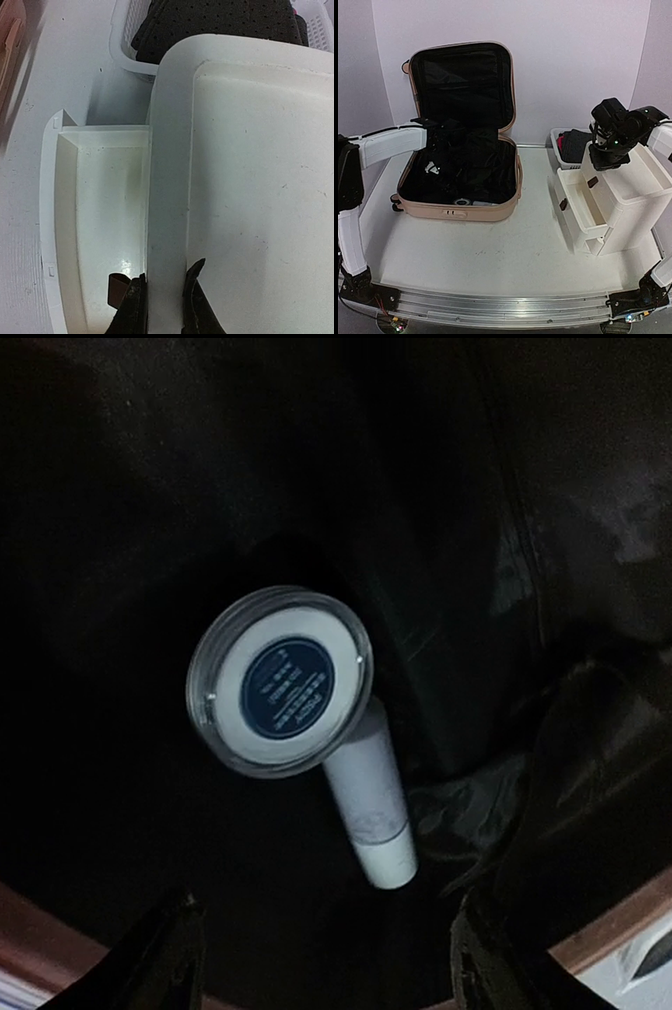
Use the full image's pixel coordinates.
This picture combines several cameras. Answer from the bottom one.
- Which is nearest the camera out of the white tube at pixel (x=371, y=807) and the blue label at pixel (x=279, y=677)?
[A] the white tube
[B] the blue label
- B
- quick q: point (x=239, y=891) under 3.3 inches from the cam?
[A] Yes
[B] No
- B
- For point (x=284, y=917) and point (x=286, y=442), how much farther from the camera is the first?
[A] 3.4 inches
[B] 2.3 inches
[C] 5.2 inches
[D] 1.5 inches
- B
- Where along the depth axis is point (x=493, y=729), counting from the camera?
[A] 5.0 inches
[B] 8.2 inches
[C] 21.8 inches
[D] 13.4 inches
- B
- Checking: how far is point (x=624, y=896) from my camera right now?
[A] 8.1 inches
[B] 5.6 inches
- A
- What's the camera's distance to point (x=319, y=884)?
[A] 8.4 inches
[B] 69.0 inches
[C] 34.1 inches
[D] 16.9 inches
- A
